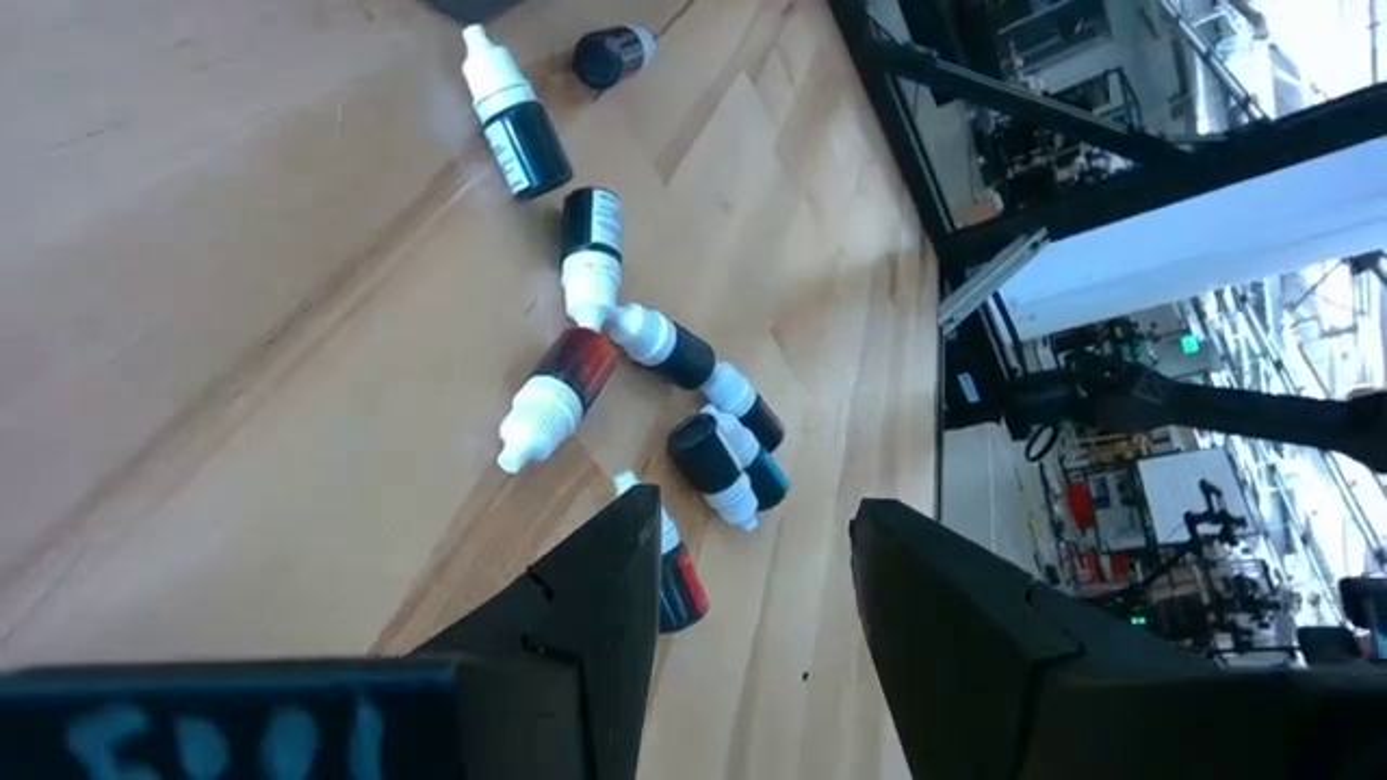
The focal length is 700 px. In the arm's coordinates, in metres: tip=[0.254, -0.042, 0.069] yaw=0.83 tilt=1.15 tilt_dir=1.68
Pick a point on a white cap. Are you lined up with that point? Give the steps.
White cap: pixel (547, 404)
Spot straight below the gripper: (431, 570)
Gap right in the picture ~ 0.016 m
Gap up in the picture ~ 0.042 m
Picture right, in the arm's axes = (cos(yaw), sin(yaw)) = (cos(0.83), sin(0.83)) = (0.675, 0.738)
Picture up, in the arm's axes = (-sin(yaw), cos(yaw)) = (-0.738, 0.675)
Move = gap right * picture right + gap up * picture up = 0.016 * (0.675, 0.738) + 0.042 * (-0.738, 0.675) = (-0.020, 0.040) m
New position = tip + move = (0.254, -0.042) + (-0.020, 0.040) = (0.234, -0.002) m
Distance to move = sqrt((-0.020)**2 + 0.040**2) = 0.045 m
Lined up (within 0.02 m)? 0.045 >= 0.02, so no
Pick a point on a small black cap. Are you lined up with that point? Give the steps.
Small black cap: pixel (701, 456)
Spot straight below the gripper: (431, 570)
Gap right in the picture ~ 0.088 m
Gap up in the picture ~ 0.049 m
Picture right, in the arm's axes = (cos(yaw), sin(yaw)) = (cos(0.83), sin(0.83)) = (0.675, 0.738)
Picture up, in the arm's axes = (-sin(yaw), cos(yaw)) = (-0.738, 0.675)
Move = gap right * picture right + gap up * picture up = 0.088 * (0.675, 0.738) + 0.049 * (-0.738, 0.675) = (0.023, 0.098) m
New position = tip + move = (0.254, -0.042) + (0.023, 0.098) = (0.277, 0.056) m
Distance to move = sqrt(0.023**2 + 0.098**2) = 0.101 m
Lined up (within 0.02 m)? 0.101 >= 0.02, so no
